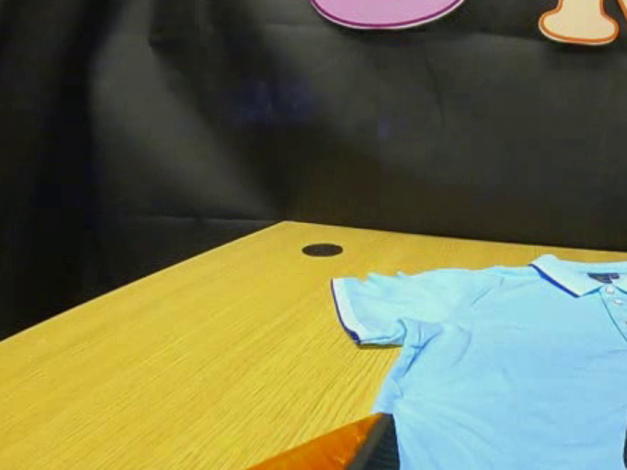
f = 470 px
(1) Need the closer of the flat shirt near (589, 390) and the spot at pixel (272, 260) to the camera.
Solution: flat shirt near (589, 390)
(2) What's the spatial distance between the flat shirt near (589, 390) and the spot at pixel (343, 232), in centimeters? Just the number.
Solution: 48.8
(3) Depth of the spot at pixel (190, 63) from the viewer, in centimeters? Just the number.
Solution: 71.9
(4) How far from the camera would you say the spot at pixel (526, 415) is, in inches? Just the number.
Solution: 8.9
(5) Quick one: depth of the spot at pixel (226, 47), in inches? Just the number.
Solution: 27.2
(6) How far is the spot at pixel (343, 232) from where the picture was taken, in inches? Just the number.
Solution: 27.2
